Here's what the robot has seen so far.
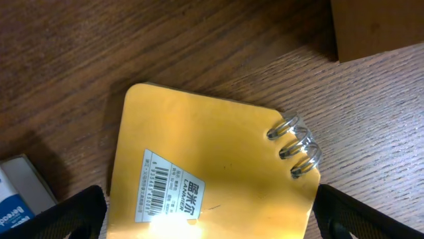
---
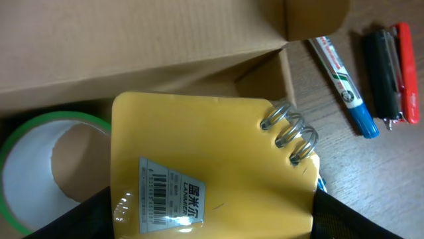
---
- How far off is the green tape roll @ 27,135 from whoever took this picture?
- About 14.7 cm.
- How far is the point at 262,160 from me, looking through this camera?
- About 7.9 cm.
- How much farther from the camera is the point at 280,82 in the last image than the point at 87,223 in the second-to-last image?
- 3.5 cm.
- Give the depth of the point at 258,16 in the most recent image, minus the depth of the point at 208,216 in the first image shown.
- 2.2 cm.
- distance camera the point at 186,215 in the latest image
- About 8.2 cm.
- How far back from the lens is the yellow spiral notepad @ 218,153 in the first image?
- About 8.4 cm.
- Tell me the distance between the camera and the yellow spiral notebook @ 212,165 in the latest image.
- About 7.9 cm.
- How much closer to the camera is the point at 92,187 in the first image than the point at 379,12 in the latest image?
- 14.3 cm.
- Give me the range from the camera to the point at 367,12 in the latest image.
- About 23.0 cm.
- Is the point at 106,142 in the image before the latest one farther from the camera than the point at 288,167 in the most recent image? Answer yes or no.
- Yes.
